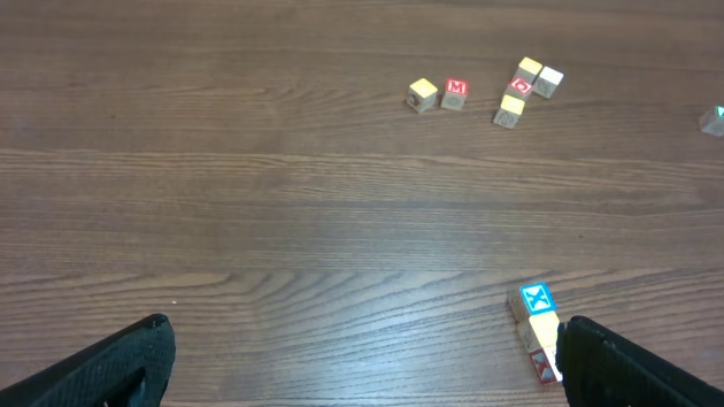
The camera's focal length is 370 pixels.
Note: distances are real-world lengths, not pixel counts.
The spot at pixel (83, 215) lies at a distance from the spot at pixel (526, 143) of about 56.7 centimeters.
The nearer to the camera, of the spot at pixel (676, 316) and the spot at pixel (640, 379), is the spot at pixel (640, 379).
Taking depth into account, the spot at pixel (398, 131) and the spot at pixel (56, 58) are 51.2 centimeters apart.
